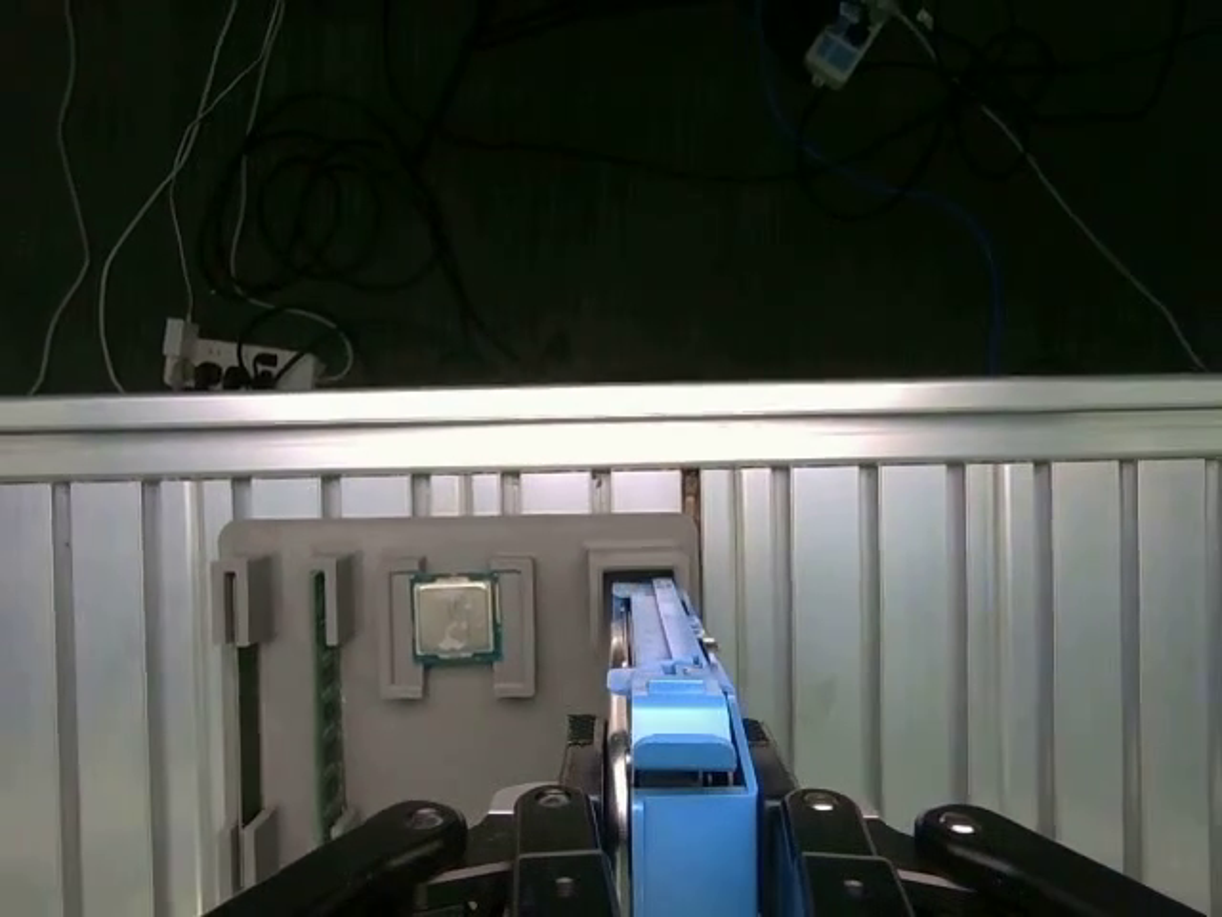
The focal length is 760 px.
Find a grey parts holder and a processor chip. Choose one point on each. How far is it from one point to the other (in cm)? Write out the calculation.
Grey parts holder: at (371, 725), depth: about 32.7 cm
Processor chip: at (455, 619), depth: about 31.5 cm
Difference in the image plane: about 6.2 cm
Depth difference = 32.7 - 31.5 = 1.2 cm
Total distance = sqrt(difference in the image plane^2 + depth difference^2) = sqrt(6.2^2 + 1.2^2) = 6.3 cm
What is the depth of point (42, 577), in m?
0.331
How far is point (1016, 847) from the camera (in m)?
0.099
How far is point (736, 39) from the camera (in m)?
1.165
